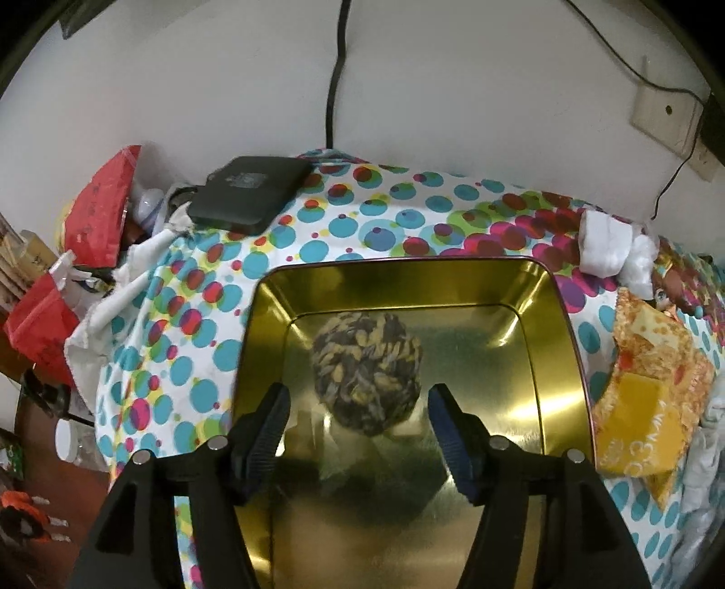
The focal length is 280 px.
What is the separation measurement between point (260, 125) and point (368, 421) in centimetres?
30.7

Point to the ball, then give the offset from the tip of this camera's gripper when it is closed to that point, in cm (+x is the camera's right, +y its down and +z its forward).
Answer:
(367,367), offset (0.4, -1.3, -2.2)

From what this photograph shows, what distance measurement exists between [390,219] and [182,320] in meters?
0.19

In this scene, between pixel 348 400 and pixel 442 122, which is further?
pixel 442 122

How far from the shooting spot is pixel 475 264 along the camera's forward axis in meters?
0.13

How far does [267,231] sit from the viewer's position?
0.23 meters

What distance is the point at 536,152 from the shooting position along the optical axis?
197mm

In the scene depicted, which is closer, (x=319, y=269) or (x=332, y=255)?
(x=319, y=269)

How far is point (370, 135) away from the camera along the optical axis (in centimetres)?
24.0

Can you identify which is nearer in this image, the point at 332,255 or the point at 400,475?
the point at 400,475

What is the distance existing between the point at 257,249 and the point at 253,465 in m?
0.19

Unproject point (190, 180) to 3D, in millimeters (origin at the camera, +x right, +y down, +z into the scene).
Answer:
(-248, -195, 323)

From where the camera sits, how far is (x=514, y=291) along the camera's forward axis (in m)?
0.15

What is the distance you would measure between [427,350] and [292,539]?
0.14 m

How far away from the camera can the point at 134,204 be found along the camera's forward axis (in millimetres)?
277

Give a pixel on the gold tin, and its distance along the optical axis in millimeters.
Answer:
(562, 363), 107 millimeters

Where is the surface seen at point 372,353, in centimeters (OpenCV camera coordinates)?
(0.6, 1.6, 11.1)

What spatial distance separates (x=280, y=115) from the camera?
0.757 feet

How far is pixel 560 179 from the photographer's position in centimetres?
21.0
